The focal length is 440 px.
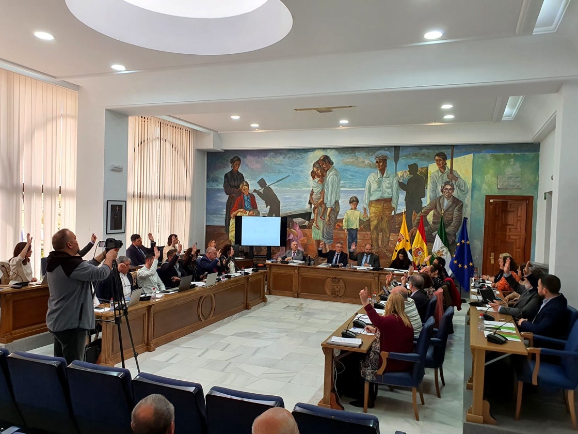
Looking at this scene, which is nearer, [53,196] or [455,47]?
[455,47]

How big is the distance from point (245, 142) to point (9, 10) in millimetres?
8909

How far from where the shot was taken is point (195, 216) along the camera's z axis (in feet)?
46.4

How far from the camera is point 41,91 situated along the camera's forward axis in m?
8.92

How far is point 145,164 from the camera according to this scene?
11.8 metres

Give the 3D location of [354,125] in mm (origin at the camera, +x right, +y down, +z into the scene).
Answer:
(1829, -2535, 12271)

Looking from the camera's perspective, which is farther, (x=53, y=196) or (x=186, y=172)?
(x=186, y=172)

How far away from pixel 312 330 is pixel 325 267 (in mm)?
3083

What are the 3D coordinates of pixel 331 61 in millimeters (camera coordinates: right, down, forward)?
(693, -2538, 7186)

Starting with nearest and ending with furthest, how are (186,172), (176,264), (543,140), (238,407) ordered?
1. (238,407)
2. (176,264)
3. (543,140)
4. (186,172)

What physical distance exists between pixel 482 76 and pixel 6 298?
764 centimetres

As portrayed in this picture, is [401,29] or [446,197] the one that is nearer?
[401,29]

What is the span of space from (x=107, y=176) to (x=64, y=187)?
1604 millimetres

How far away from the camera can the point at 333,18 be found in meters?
5.11

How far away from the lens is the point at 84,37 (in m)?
5.92

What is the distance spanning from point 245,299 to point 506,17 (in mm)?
7213

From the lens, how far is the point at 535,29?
5.84 metres

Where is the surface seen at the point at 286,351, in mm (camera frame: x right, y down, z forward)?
(-38, 2133, 7004)

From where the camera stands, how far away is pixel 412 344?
494cm

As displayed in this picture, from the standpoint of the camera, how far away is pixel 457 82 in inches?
256

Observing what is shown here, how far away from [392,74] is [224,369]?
5.07 metres

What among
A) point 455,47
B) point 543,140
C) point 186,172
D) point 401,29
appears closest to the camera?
point 401,29

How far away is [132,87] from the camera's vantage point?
27.2ft
